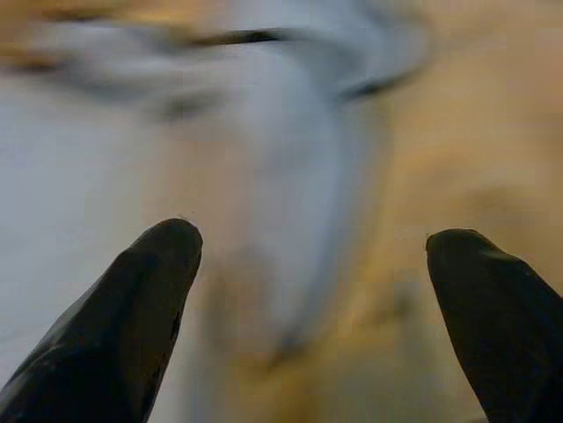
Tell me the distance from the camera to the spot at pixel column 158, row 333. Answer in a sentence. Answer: The estimated depth of the spot at pixel column 158, row 333 from the camera is 75 mm.
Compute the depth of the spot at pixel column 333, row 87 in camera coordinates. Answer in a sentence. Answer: The spot at pixel column 333, row 87 has a depth from the camera of 162 mm.
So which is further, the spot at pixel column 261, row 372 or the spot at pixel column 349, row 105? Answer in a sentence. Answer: Between the spot at pixel column 261, row 372 and the spot at pixel column 349, row 105, the greater distance from the camera belongs to the spot at pixel column 349, row 105.
